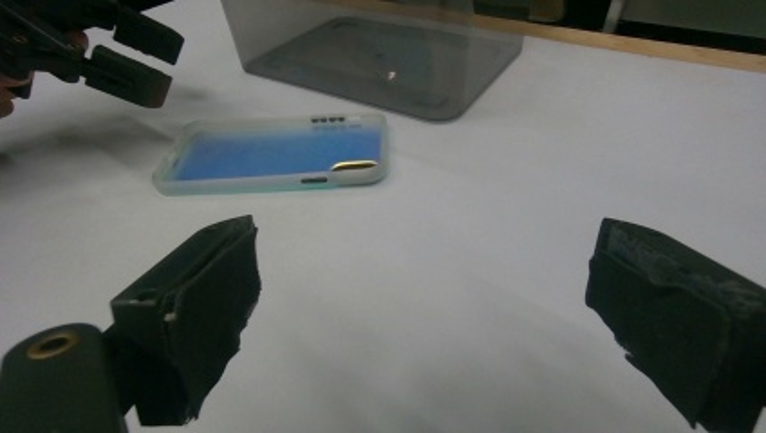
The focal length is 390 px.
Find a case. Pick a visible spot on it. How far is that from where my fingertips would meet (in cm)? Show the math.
Where the fingertips would meet: at (413, 238), depth ≈ 11.2 cm
Case: at (275, 156), depth ≈ 26.5 cm
Forward = object depth - fingertip depth = 26.5 - 11.2 = 15.3 cm
Right of the fingertips ≈ -8.1 cm
Down from the fingertips ≈ -4.7 cm
Total distance = √(forward² + right² + down²) = √(15.3² + (-8.1)² + (-4.7)²) = 17.9 cm
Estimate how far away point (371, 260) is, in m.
0.198
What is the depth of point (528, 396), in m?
0.146
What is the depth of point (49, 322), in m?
0.182
